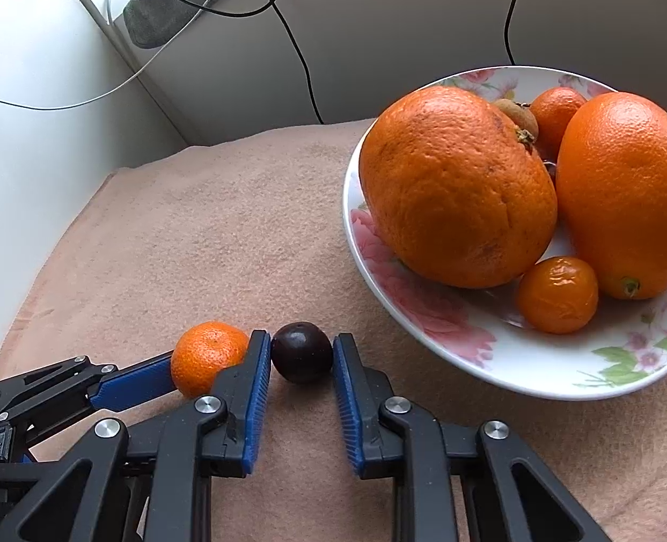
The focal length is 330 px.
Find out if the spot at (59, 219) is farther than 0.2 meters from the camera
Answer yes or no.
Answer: yes
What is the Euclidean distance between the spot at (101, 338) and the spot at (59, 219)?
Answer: Roughly 0.24 meters.
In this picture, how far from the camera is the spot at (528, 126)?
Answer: I'd say 0.11 meters.
